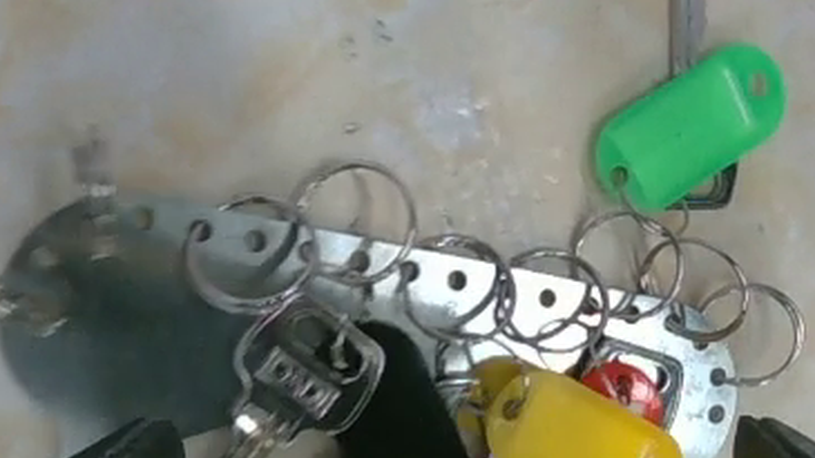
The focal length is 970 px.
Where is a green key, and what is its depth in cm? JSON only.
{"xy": [706, 119], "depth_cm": 20.2}
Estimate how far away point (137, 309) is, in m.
0.174
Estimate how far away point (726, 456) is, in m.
0.222
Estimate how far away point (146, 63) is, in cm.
17.0
